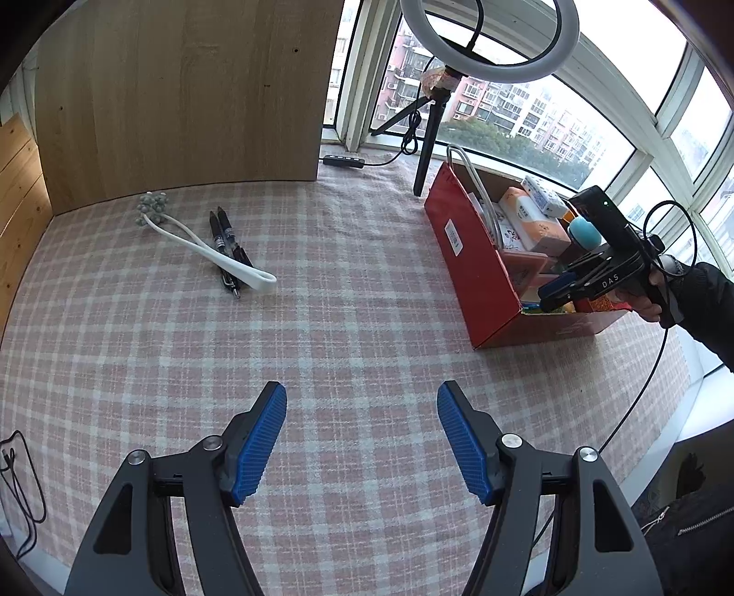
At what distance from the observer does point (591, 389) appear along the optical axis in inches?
12.35

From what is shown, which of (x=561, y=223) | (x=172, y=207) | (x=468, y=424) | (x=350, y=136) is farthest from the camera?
(x=350, y=136)

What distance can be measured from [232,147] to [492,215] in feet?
1.171

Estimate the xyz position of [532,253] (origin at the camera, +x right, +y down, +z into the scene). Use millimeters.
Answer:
(199, -67, 282)

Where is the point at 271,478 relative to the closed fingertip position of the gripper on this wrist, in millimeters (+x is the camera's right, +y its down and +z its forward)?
(-78, 108, 70)

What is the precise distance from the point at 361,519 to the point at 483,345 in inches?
8.69

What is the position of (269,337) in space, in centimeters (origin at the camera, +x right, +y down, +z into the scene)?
(-9.2, 2.6, 26.5)

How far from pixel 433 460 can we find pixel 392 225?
302 millimetres

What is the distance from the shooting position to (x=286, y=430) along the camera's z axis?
225mm

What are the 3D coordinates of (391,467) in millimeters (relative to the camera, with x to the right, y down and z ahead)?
(26, 141, 226)

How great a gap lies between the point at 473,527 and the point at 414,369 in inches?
7.24

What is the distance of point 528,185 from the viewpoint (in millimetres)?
363

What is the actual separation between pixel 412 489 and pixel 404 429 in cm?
6.0

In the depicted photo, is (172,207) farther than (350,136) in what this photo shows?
No

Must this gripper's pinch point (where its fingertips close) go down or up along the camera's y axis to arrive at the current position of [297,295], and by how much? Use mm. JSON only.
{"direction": "up", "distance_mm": 51}

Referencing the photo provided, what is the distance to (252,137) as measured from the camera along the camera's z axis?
323mm

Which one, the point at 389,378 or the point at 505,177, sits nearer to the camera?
the point at 389,378

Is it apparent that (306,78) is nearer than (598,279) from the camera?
No

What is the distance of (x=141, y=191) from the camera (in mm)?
325

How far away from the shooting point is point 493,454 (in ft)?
0.221

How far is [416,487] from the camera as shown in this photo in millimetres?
219

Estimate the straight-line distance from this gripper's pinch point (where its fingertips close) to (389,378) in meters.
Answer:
0.145

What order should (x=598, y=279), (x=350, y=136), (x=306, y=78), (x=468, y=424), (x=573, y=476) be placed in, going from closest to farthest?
(x=573, y=476)
(x=468, y=424)
(x=598, y=279)
(x=306, y=78)
(x=350, y=136)

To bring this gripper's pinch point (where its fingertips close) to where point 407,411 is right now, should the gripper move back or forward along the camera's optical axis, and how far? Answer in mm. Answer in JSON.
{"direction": "forward", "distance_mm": 125}

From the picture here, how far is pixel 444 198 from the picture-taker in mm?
353

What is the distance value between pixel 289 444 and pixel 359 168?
427 mm

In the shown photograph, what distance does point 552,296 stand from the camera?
0.302 meters
